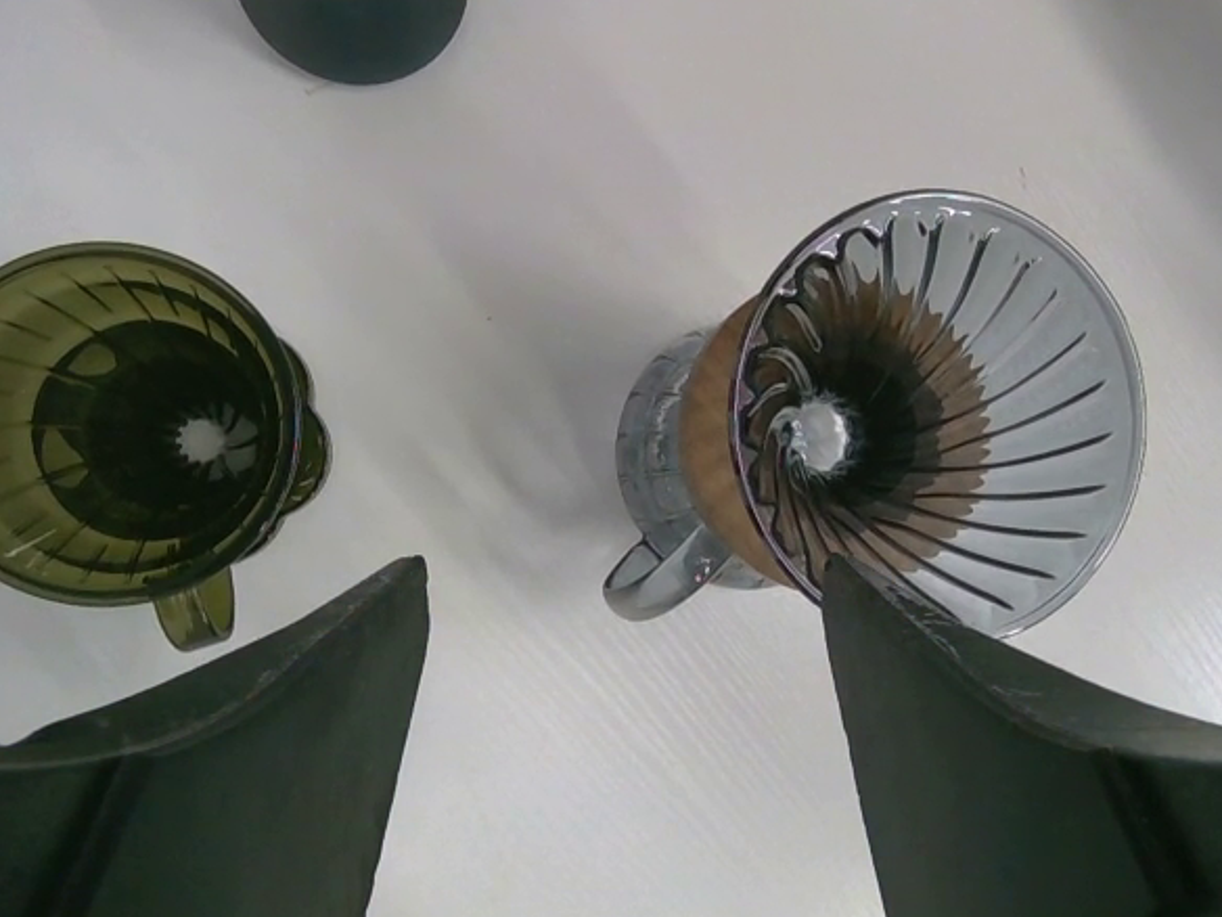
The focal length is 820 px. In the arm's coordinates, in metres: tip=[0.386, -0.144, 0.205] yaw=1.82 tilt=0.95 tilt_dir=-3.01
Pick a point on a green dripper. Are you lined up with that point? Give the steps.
Green dripper: at (128, 417)
Going straight down, the gripper lands at: (556, 546)
Offset right in the picture ≈ -0.155 m
Offset up in the picture ≈ 0.048 m
Picture right, in the arm's axes = (cos(yaw), sin(yaw)) = (cos(1.82), sin(1.82)) = (-0.247, 0.969)
Picture up, in the arm's axes = (-sin(yaw), cos(yaw)) = (-0.969, -0.247)
Move = offset right * picture right + offset up * picture up = -0.155 * (-0.247, 0.969) + 0.048 * (-0.969, -0.247) = (-0.008, -0.162) m
Target = tip + move = (0.386, -0.144) + (-0.008, -0.162) = (0.378, -0.306) m
Distance to move = sqrt((-0.008)^2 + (-0.162)^2) = 0.162 m
Lined up (within 0.02 m)? 0.162 >= 0.02, so no
